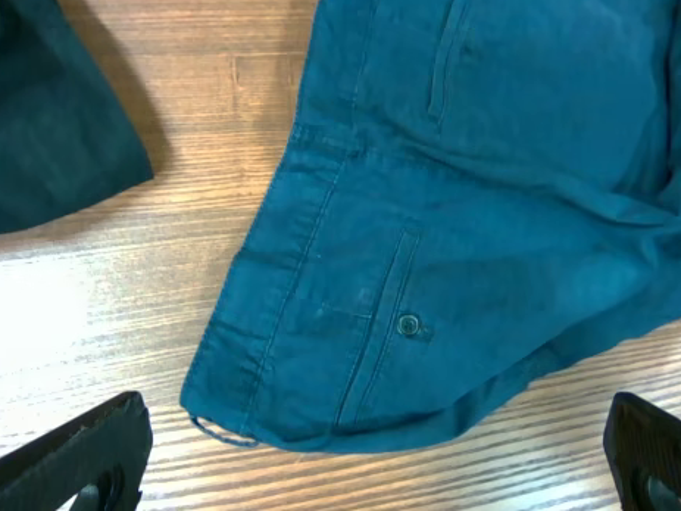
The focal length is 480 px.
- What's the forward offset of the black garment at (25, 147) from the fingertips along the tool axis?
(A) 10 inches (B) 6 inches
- (B) 6 inches
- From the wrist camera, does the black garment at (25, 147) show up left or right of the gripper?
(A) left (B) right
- (A) left
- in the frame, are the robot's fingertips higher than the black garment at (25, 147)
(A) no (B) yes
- (A) no
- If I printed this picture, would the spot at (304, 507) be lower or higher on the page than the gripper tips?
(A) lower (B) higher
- (A) lower
